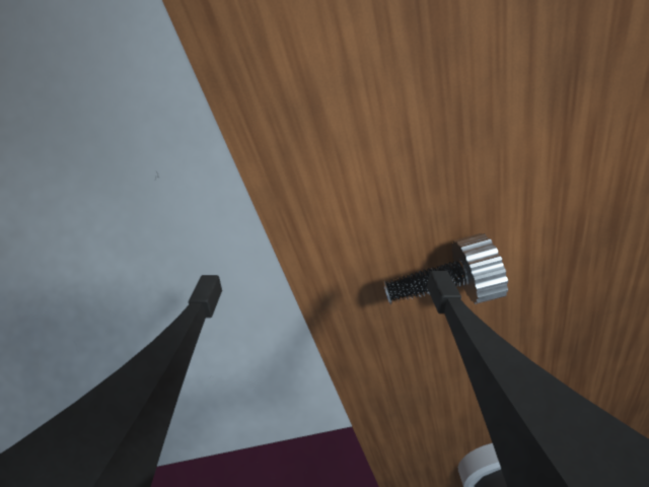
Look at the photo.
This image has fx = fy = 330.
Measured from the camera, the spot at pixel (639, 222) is 198 millimeters away.
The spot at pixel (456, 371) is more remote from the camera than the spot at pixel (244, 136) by 102 millimeters.
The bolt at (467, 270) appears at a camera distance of 181 millimeters.
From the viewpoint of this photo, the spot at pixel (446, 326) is 241 millimeters away.
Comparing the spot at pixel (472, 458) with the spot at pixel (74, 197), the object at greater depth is the spot at pixel (472, 458).
